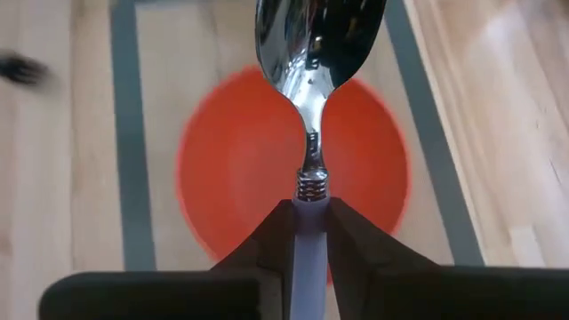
in gripper frame, up/down to the spoon at (315, 34)?
[a] down 6.2cm
[b] up 6.2cm
[b] up 6.2cm
How far forward is the spoon at (315, 34), measured from the fingertips along where the gripper points (centimetres)?
1.4cm
